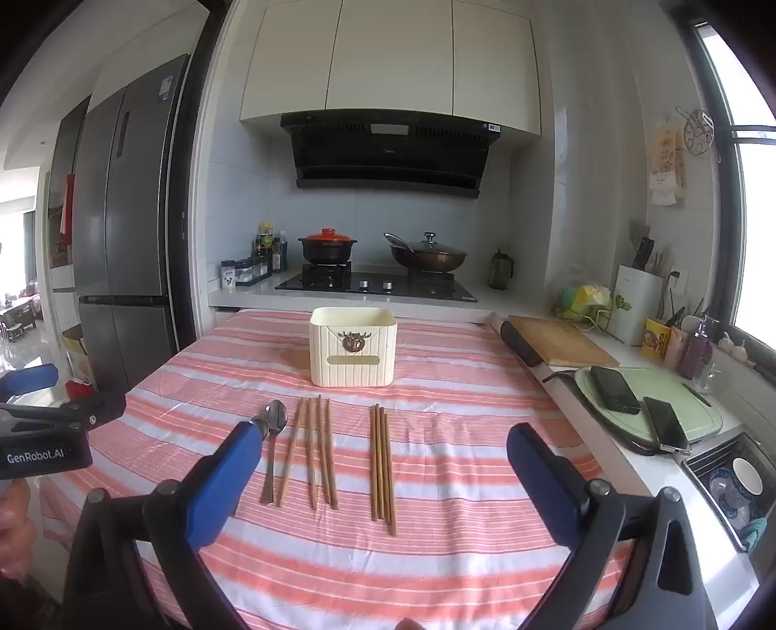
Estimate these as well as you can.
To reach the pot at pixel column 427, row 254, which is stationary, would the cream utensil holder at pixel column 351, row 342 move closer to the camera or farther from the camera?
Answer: farther
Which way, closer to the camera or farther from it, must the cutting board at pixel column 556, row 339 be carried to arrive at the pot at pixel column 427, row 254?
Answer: farther
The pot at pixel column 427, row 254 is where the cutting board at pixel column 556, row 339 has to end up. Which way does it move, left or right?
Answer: left
